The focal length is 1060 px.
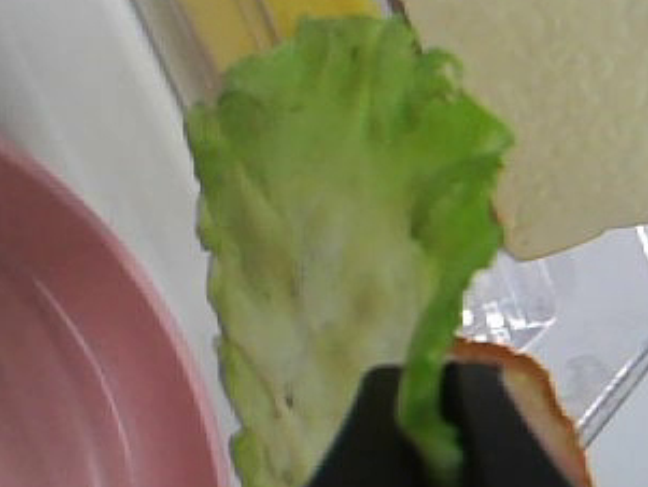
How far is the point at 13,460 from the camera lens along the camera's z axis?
0.797 ft

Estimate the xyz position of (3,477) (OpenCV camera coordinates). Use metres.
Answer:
(-0.068, 0.049, 0.241)

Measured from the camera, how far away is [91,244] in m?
0.233

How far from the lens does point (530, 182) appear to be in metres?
0.349

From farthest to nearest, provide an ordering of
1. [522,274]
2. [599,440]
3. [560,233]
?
1. [599,440]
2. [522,274]
3. [560,233]

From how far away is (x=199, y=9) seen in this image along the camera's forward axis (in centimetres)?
27.1

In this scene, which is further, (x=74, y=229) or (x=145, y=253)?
(x=145, y=253)

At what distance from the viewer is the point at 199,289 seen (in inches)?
11.44

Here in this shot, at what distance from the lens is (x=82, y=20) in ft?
0.909

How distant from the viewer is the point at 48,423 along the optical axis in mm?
247

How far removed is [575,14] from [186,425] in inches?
6.72

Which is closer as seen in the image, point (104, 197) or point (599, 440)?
point (104, 197)

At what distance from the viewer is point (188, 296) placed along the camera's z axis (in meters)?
0.288

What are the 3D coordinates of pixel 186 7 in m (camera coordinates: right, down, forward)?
(-0.036, -0.061, 0.276)

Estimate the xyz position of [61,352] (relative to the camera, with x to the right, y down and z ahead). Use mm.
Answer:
(-58, 24, 246)

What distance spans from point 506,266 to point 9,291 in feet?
0.624

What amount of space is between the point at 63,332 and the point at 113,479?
0.118ft

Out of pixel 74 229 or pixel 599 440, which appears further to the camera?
pixel 599 440

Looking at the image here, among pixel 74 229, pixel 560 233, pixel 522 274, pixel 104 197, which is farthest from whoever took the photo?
pixel 522 274

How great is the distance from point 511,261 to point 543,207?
0.032 meters

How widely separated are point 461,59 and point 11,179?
0.547 feet

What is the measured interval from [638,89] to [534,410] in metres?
0.127

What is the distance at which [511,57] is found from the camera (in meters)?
0.334
